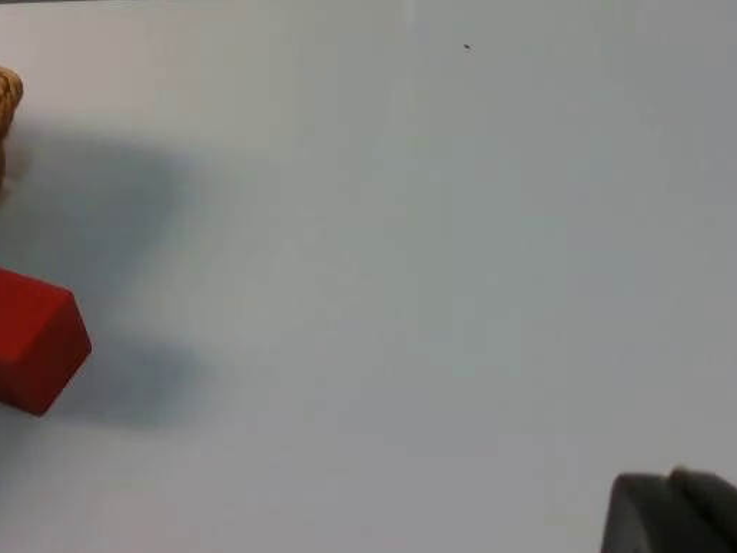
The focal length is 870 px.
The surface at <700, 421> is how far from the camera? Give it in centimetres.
The camera sees the surface at <700, 421> at a depth of 45 centimetres.
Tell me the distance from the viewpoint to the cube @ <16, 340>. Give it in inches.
In camera coordinates, the cube @ <16, 340> has a depth of 17 inches.
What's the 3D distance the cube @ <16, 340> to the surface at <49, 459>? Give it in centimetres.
Measured point to point, the cube @ <16, 340> and the surface at <49, 459> are 6 centimetres apart.
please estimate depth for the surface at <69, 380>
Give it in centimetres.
The distance from the camera to the surface at <69, 380> is 47 centimetres.
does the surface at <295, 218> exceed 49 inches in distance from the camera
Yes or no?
no
